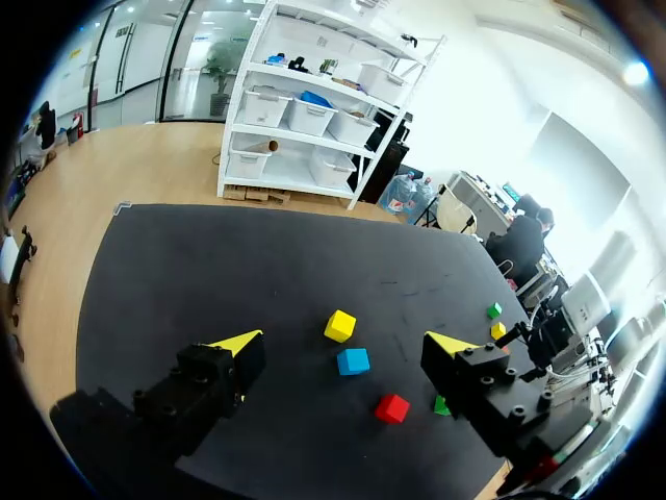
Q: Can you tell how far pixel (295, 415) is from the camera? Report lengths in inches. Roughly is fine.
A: About 8 in.
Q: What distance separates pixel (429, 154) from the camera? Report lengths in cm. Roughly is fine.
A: Around 251 cm.
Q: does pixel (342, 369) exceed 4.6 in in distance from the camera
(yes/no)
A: yes
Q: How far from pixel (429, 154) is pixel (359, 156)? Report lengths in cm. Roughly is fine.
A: About 127 cm, straight-line.
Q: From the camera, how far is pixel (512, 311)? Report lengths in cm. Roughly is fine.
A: Approximately 58 cm.
